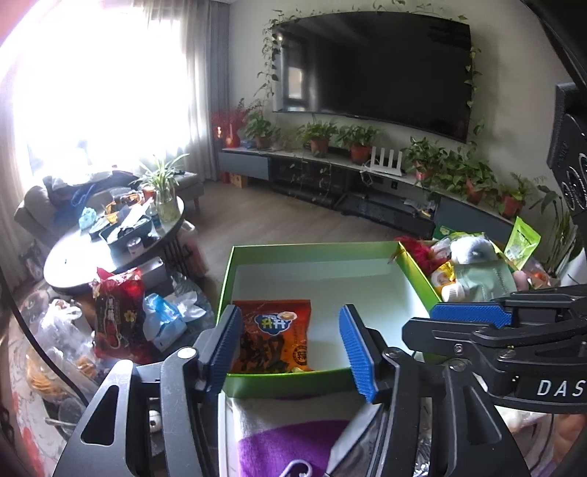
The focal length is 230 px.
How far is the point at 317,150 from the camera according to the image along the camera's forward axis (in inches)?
62.86

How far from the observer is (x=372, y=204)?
1502mm

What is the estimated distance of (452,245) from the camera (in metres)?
0.297

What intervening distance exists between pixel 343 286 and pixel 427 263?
14.2 cm

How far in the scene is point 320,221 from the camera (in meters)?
1.633

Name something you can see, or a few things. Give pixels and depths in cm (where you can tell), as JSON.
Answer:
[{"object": "red bag", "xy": [117, 316], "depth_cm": 36.9}, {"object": "green box", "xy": [294, 382], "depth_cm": 18.4}, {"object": "round table", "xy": [82, 260]}, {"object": "purple cloth", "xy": [286, 440], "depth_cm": 17.2}]

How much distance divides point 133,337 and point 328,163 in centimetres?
155.2

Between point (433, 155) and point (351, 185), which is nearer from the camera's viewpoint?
point (433, 155)

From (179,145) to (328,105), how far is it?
1.574m

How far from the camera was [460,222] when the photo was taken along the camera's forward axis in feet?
3.703

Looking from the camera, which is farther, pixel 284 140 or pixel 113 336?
pixel 284 140

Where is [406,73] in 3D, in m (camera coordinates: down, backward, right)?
(-1.192, -1.023, 0.770)

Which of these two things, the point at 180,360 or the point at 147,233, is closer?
the point at 180,360

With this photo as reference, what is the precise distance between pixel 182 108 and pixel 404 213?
233.6cm

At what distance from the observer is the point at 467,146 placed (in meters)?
1.044

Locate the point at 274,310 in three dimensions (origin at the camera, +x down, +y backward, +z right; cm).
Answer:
(7.7, -28.2, -2.3)

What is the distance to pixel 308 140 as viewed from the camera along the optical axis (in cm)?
153.2

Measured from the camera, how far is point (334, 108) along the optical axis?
1.485m
